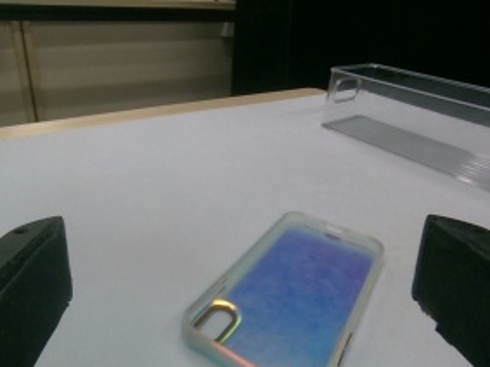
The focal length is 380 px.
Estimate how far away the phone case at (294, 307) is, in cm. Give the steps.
Actual size ≈ 7.7 cm
Edges: (222, 277), (350, 331)
Size in pixels = √((350 − 222)² + (331 − 277)²) = 139 px
Distance from the camera = focal length × actual size / size in pixels = 380 × 7.7 / 139 = 21.1 cm
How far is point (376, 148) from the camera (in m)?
0.441
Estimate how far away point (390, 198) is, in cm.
33.7
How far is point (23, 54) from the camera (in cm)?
132.5
